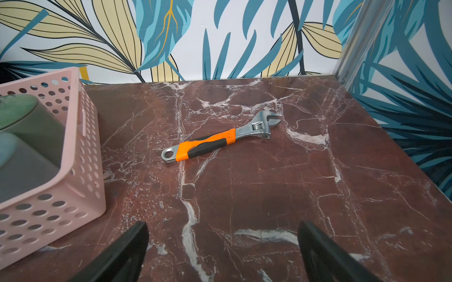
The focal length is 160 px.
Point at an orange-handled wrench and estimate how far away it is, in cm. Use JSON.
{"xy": [193, 148], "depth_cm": 23.7}
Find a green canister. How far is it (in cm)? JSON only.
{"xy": [36, 131], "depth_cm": 20.2}
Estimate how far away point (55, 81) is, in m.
0.279
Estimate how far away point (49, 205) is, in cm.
14.5
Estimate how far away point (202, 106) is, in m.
0.330
